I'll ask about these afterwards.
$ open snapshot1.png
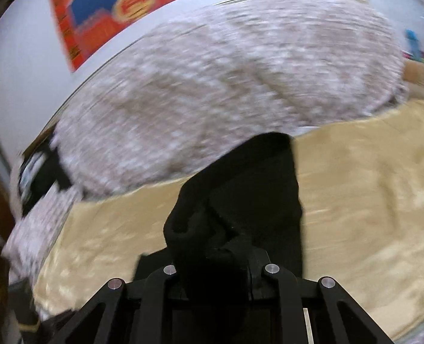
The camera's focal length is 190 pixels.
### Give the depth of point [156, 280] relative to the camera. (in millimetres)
67

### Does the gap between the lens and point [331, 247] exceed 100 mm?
Yep

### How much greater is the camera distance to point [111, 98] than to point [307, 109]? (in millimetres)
74

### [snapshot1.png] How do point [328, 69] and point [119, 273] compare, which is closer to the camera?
point [119, 273]

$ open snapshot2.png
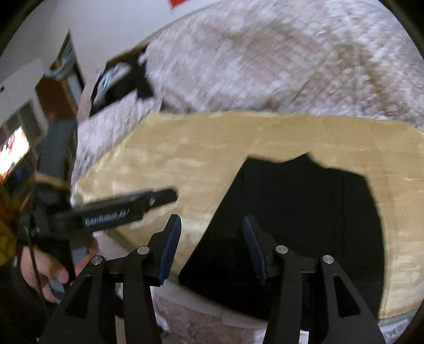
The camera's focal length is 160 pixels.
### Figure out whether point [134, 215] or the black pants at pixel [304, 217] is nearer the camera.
point [134, 215]

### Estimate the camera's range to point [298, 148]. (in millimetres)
278

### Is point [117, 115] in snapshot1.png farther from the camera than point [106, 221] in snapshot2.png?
Yep

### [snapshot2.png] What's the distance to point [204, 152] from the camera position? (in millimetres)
353

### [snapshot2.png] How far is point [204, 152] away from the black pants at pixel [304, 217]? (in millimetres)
250

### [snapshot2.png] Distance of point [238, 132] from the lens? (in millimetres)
393

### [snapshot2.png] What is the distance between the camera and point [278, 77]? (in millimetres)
403

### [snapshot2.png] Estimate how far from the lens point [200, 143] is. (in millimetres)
394

